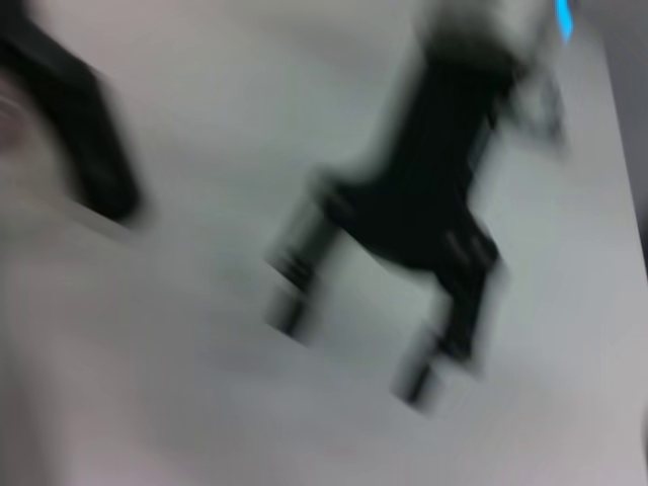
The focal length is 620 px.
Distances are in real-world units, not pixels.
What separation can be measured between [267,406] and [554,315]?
212mm

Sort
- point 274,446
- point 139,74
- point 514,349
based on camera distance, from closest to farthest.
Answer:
point 274,446 < point 514,349 < point 139,74

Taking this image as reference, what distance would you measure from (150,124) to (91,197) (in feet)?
0.35

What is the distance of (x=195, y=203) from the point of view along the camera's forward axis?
413 millimetres

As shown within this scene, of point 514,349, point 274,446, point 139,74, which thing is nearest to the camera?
point 274,446

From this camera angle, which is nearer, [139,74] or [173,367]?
[173,367]

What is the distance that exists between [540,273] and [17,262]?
34.5 cm

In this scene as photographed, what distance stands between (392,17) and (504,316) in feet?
1.04

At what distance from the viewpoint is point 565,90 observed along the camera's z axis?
1.907 feet

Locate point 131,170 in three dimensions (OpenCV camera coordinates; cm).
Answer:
(-10.1, -4.1, 33.5)

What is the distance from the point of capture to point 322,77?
515 millimetres

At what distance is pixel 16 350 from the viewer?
0.33m

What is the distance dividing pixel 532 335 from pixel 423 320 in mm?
76

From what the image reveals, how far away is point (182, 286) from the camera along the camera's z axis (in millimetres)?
376

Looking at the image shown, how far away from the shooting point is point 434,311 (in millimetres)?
407

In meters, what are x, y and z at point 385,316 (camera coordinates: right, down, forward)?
(0.044, 0.045, 0.396)

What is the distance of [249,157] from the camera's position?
448 mm

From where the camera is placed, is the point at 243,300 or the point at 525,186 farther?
the point at 525,186

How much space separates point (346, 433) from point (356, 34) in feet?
1.20

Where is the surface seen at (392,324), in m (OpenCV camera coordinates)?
(0.048, 0.050, 0.394)

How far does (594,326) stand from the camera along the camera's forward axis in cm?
43.0

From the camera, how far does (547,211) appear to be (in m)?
0.48

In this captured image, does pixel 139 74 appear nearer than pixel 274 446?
No
